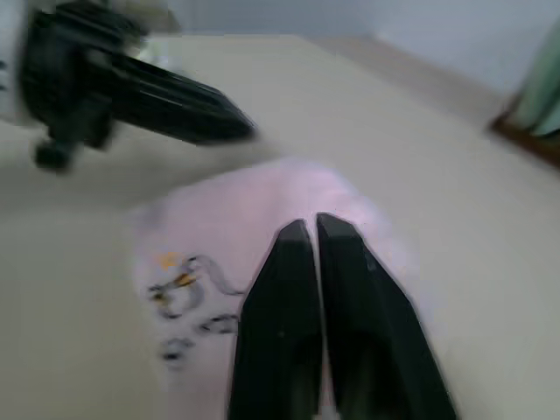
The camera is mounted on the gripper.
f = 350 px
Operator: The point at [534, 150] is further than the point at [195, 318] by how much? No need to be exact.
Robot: Approx. 9 inches
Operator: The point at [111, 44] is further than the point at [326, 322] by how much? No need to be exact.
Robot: Approx. 4 inches
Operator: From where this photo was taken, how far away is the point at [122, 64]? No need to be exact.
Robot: Approx. 7 inches
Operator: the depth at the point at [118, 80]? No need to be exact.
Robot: Approx. 6 inches
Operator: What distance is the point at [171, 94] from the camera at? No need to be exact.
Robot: Approx. 7 inches
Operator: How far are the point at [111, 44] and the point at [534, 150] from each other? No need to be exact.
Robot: Approx. 17 inches
